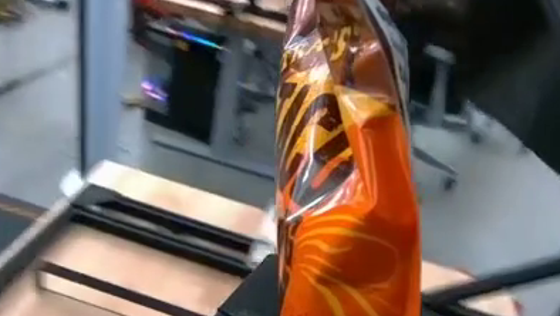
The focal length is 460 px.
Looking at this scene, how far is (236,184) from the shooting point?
7.579 ft

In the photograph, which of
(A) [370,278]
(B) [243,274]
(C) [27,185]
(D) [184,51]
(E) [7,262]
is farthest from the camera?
(D) [184,51]

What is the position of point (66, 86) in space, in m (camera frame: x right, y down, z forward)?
(-1.332, -0.444, 2.853)

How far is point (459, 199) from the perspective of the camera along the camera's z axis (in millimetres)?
2676

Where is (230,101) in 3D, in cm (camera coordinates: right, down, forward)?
(-24.2, -27.2, 228.4)

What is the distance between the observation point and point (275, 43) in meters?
2.101

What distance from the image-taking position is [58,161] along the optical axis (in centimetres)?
215.6

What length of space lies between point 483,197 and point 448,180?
0.225 meters

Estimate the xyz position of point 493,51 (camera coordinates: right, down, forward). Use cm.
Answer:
(6.3, -3.1, 14.1)

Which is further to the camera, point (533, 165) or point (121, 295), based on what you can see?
point (533, 165)

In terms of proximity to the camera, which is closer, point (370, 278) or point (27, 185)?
point (370, 278)

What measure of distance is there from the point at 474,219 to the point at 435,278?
1.946 meters

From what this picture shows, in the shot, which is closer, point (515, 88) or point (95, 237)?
point (515, 88)

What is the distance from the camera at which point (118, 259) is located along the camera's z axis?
0.655 m

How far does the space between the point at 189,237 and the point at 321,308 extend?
0.680 m

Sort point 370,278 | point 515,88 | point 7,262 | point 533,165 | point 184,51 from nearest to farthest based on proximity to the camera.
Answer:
point 370,278
point 515,88
point 7,262
point 184,51
point 533,165

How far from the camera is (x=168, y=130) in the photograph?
260.8cm

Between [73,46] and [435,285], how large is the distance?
3374 millimetres

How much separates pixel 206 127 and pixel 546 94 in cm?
240.1

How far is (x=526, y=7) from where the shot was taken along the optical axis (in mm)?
127

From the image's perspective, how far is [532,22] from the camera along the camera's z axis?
12.6 cm

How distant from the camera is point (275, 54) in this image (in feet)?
8.150

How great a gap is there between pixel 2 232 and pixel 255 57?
1.365m
